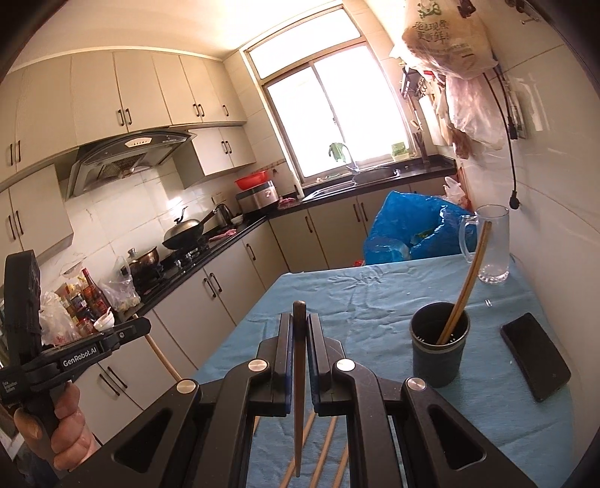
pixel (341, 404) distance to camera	0.065 m
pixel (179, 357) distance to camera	0.985 m
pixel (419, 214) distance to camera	0.743 m
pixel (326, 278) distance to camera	0.655 m
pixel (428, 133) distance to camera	1.359 m
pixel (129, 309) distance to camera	0.896 m
